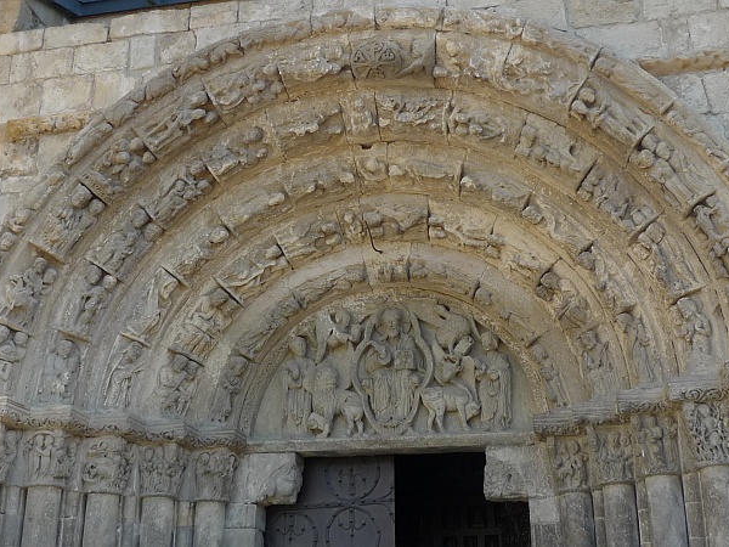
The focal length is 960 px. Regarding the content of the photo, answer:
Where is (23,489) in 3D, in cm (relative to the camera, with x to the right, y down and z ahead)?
(-189, 120, 535)

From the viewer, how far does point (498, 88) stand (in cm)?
542

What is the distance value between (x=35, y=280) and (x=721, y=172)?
3.83 m

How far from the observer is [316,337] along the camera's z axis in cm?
626

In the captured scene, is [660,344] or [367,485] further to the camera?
[367,485]

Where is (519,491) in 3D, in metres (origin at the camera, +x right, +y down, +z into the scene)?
(0.90, 1.27, 5.62)

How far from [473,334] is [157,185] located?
217 centimetres

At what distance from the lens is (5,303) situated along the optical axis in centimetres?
552

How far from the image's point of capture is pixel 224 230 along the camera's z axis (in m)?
5.94

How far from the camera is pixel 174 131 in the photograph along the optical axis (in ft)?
18.7

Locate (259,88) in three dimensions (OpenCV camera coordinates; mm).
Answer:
(-615, -1084, 5638)

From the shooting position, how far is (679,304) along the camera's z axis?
4.92 metres

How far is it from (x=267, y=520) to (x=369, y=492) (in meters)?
0.67

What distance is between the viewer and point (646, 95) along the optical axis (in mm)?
5072

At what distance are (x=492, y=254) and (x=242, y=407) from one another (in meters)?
1.86

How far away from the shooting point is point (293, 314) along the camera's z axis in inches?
244

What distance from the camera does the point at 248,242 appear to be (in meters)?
6.09

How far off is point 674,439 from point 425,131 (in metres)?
2.23

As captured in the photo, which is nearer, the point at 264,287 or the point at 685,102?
the point at 685,102

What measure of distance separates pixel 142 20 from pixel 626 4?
9.62ft
